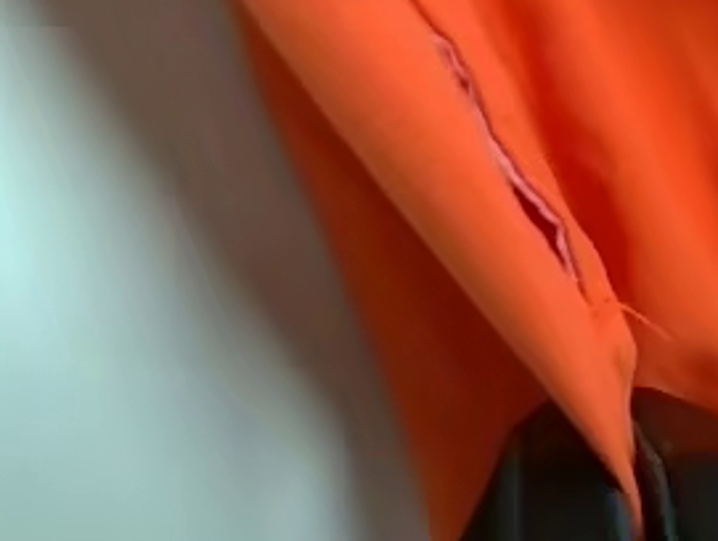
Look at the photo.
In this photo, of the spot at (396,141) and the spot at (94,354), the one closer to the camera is the spot at (396,141).
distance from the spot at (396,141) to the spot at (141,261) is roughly 1.3 in
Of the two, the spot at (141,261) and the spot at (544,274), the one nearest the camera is the spot at (544,274).
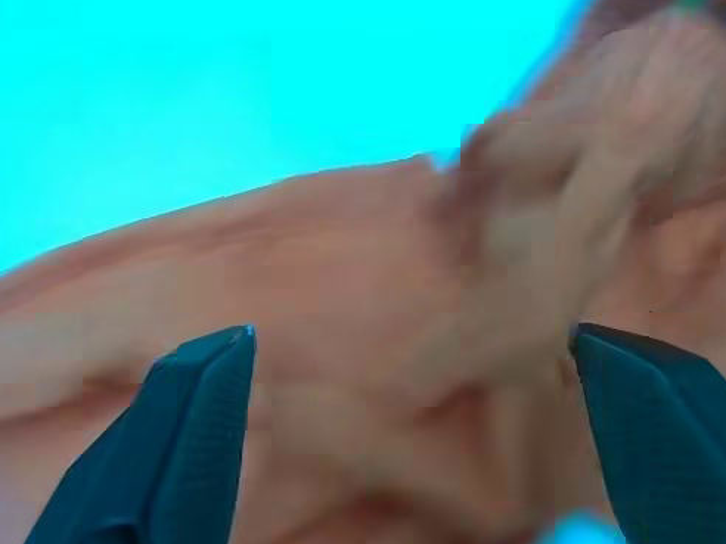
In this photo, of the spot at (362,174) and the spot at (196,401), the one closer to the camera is the spot at (196,401).
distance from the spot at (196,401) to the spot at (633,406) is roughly 2.3 in
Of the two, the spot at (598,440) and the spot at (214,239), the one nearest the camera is the spot at (598,440).
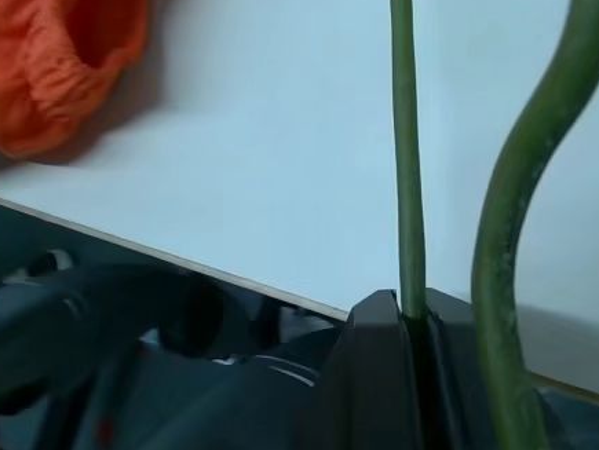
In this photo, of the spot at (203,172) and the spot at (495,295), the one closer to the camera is the spot at (495,295).
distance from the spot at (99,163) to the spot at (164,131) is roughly 1.1 in
